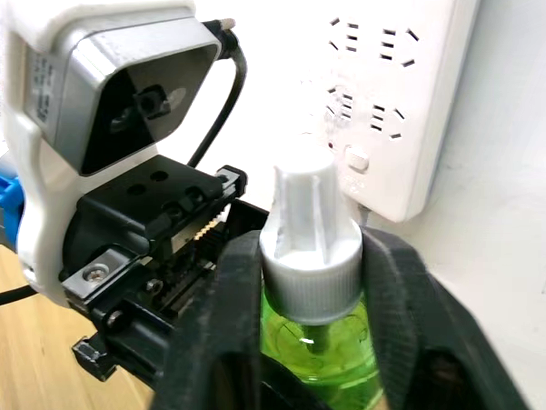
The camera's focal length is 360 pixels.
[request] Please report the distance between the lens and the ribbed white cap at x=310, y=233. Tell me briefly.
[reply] 3.3 inches, roughly.
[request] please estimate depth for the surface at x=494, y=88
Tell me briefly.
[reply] Depth: 7.0 inches.
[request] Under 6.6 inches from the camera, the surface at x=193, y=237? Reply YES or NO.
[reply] YES
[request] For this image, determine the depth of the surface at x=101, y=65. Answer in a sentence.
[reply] It's roughly 3.0 inches from the lens.
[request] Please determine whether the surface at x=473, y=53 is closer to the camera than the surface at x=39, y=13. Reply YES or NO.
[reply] NO
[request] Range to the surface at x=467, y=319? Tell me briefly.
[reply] Roughly 2.6 inches.
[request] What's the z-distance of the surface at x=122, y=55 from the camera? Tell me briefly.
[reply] About 3.1 inches.
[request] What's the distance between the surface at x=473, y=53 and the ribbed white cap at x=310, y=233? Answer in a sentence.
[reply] My estimate is 6.3 inches.
